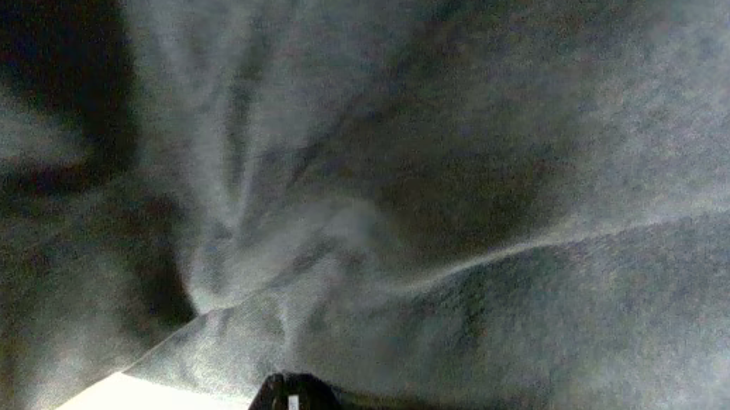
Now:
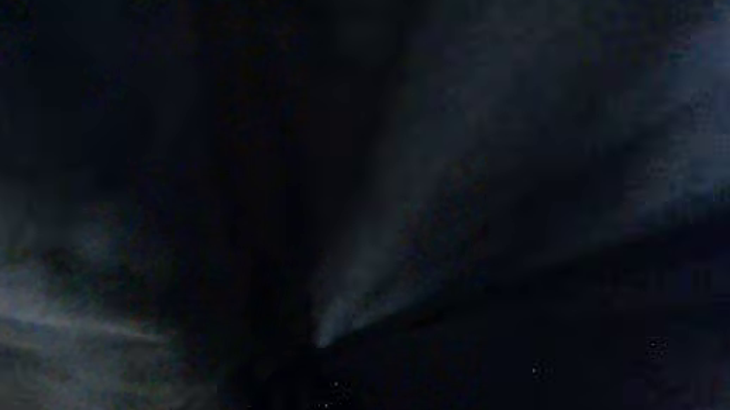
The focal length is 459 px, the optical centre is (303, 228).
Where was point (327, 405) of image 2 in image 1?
on the gripper
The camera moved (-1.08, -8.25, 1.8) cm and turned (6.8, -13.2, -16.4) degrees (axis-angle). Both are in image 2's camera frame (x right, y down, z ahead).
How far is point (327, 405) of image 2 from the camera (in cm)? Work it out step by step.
In image 1: it moves with the camera, so can't triangulate
Estimated depth ~ 7.6 cm
